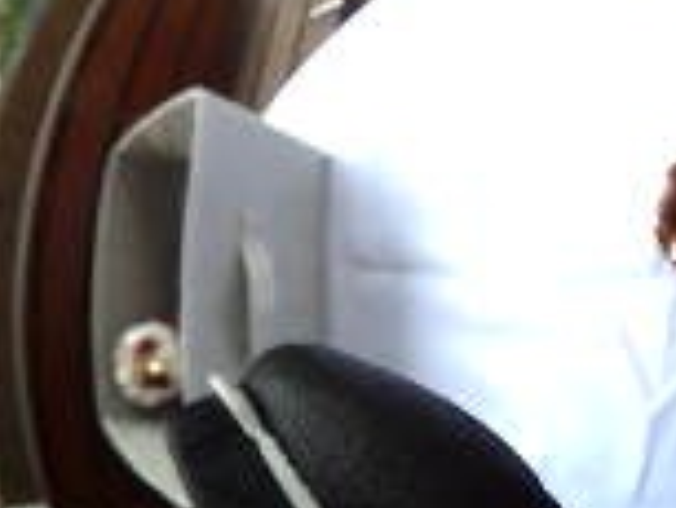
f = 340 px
<question>Looking at this photo, what's the depth of the surface at x=461, y=77 (cm)?</question>
<answer>about 28.1 cm</answer>
<question>Estimate, in the real 3D scene, the distance from the surface at x=373, y=342 to the surface at x=271, y=254. (Unit: cm)</question>
<answer>about 12.4 cm</answer>
<question>What's the camera depth reading for the surface at x=134, y=342 (cm)?</question>
<answer>about 35.3 cm</answer>
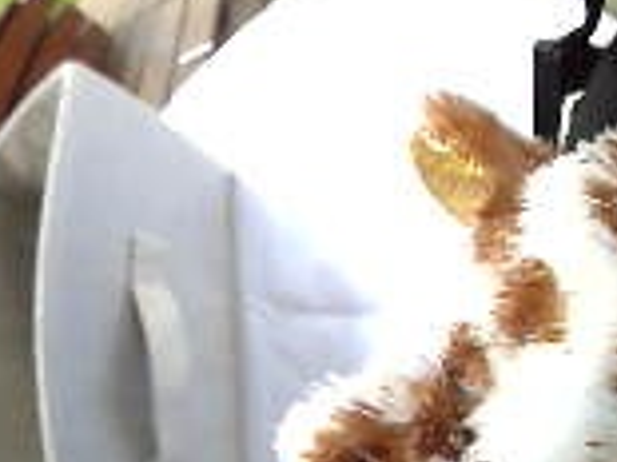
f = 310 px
<question>Looking at this photo, what's the depth of the surface at x=252, y=272 (cm)?</question>
<answer>about 24.1 cm</answer>
<question>Estimate, in the real 3D scene, the distance from the surface at x=137, y=65 to the surface at x=129, y=25. (Unit: cm)</question>
<answer>about 42.6 cm</answer>
<question>What's the camera depth reading for the surface at x=29, y=45 (cm)?</question>
<answer>about 74.4 cm</answer>
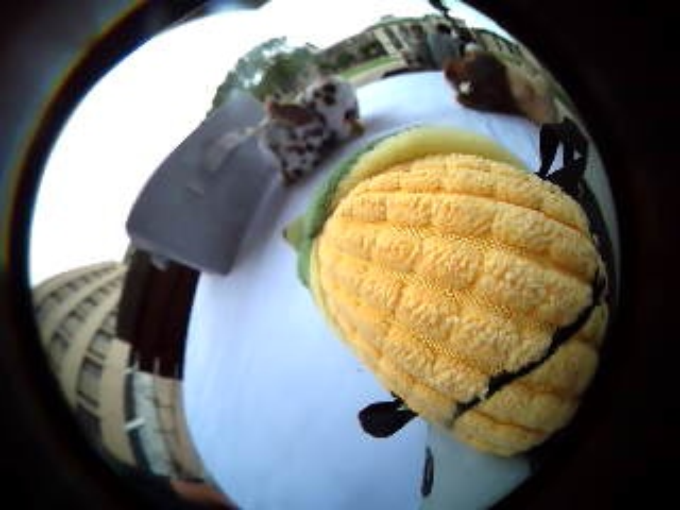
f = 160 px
<question>Looking at this photo, what's the depth of the surface at x=198, y=147 (cm)?</question>
<answer>about 17.8 cm</answer>
<question>Estimate, in the real 3D scene, the distance from the surface at x=160, y=188 to the surface at x=266, y=292. (Unit: cm)</question>
<answer>about 17.5 cm</answer>
<question>What's the camera depth reading for the surface at x=234, y=211 (cm)?</question>
<answer>about 21.4 cm</answer>
